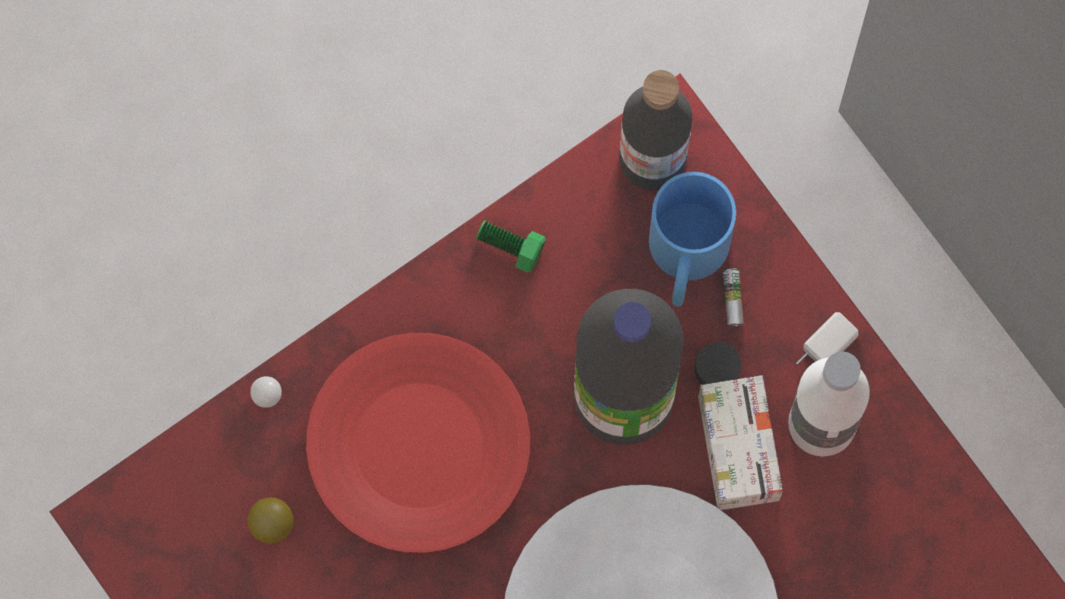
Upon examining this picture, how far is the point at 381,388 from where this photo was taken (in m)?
3.521

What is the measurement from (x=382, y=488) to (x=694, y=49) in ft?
3.157

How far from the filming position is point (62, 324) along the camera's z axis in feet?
13.908

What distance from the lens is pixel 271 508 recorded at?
11.367 ft

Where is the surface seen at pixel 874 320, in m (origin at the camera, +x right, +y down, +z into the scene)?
(0.362, 0.022, 4.240)

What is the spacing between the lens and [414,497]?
3.502 m

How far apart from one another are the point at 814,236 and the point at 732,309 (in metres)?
0.746

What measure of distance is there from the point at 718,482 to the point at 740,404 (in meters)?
0.071

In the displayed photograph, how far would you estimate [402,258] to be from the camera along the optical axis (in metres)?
4.255

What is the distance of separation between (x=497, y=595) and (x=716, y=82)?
975 mm

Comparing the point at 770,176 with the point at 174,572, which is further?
the point at 770,176

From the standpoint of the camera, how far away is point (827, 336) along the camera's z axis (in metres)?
3.520

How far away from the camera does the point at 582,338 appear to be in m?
3.291

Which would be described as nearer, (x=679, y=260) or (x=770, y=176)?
(x=679, y=260)

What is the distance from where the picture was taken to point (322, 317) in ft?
13.913

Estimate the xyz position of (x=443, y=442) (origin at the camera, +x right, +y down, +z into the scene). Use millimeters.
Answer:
(-78, 126, 3513)
